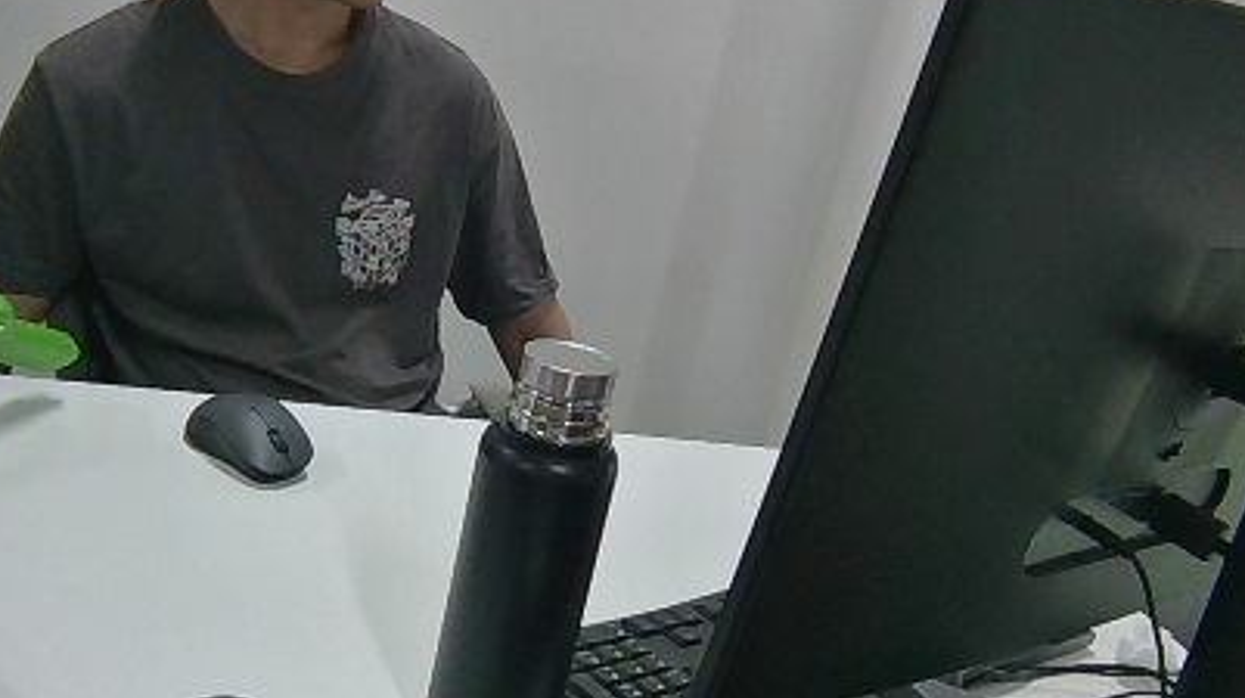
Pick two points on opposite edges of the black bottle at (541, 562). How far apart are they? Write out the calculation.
Actual size ≈ 6.8 cm
Endpoints: (459, 543), (592, 575)
Apparent size = √((592 − 459)² + (575 − 543)²) = 137 px
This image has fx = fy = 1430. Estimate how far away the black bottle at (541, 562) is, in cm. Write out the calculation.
Depth = focal length × actual size ÷ apparent size = 1430 × 6.8 ÷ 137 = 71.0 cm
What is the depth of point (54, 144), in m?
1.264
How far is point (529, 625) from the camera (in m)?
0.711
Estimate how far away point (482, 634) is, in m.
0.716
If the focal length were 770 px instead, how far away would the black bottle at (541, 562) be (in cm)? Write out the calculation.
Depth = focal length × actual size ÷ apparent size = 770 × 6.8 ÷ 137 = 38.2 cm
